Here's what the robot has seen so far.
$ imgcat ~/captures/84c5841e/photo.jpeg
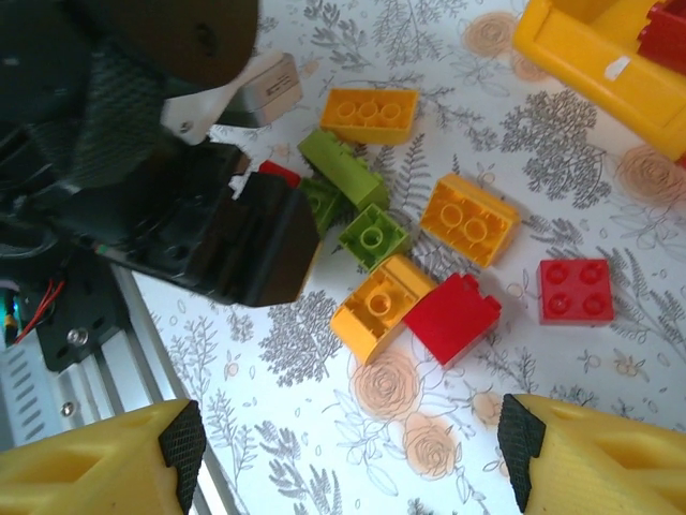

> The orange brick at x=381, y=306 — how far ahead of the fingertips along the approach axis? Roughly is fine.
~5 in
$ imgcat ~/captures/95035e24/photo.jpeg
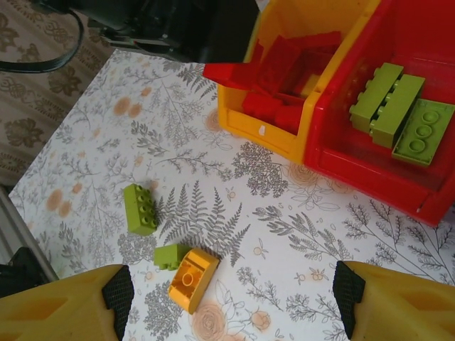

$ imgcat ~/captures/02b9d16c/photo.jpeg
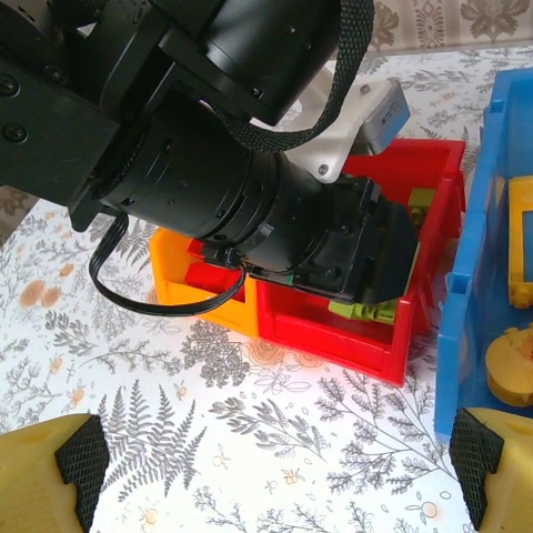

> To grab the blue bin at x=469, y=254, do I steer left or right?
right
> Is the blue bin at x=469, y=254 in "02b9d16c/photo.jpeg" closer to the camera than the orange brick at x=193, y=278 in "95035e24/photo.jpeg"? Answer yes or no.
yes
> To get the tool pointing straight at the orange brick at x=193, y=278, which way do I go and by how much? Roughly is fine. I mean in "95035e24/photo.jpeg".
left by 2 in / down by 6 in
